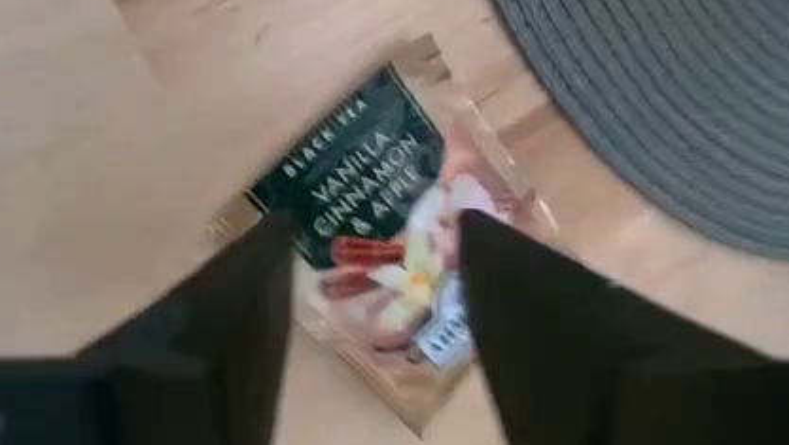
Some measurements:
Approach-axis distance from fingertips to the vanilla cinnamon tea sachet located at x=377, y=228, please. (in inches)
Approx. 1.1 in

